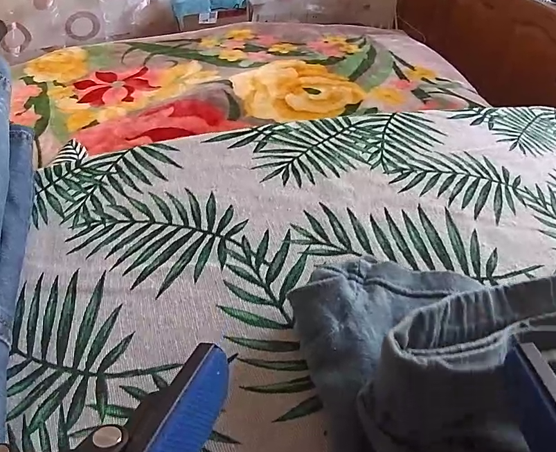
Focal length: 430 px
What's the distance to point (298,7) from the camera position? 183.3 centimetres
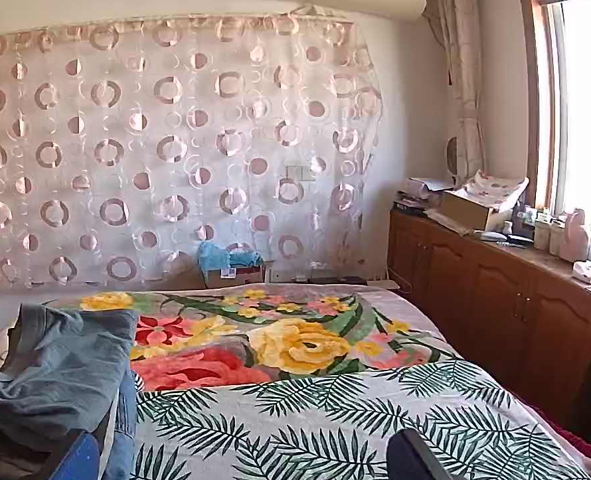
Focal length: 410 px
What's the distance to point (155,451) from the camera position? 36.7 centimetres
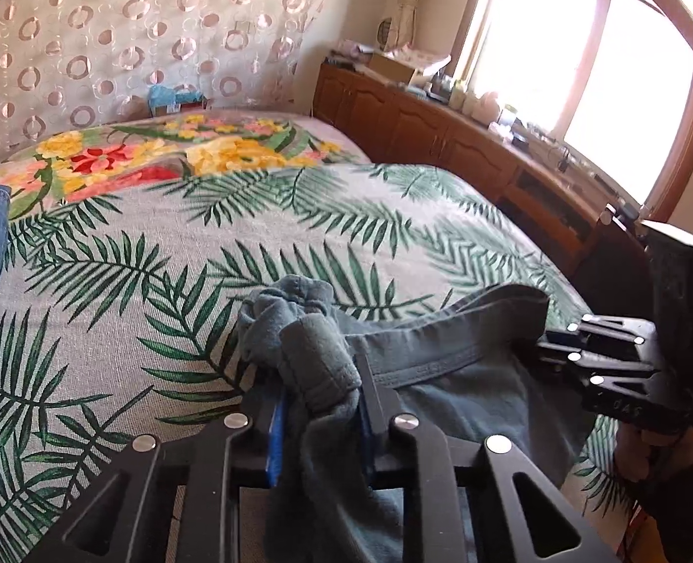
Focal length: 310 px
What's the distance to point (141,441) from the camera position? 5.7 centimetres
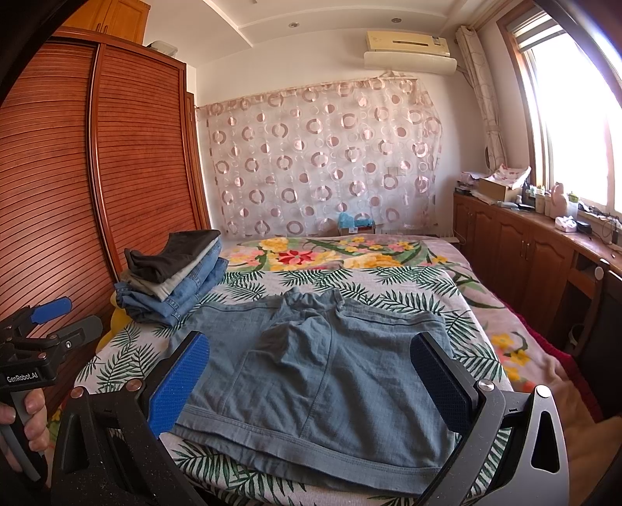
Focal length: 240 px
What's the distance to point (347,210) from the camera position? 231.6 centimetres
